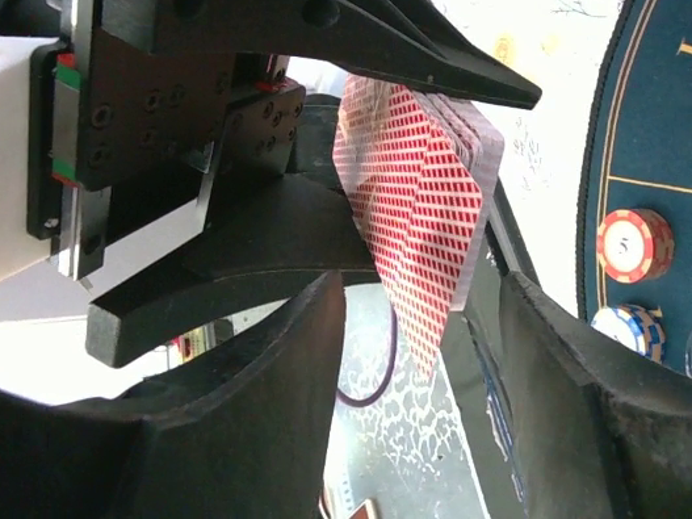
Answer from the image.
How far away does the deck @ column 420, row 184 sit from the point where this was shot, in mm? The camera sees the deck @ column 420, row 184 at a depth of 161 millimeters.
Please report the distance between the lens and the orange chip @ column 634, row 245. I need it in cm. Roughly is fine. From the viewpoint of this photo, the orange chip @ column 634, row 245 is 30 centimeters away.
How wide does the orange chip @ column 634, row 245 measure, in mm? The physical width of the orange chip @ column 634, row 245 comes out to 41 millimeters.
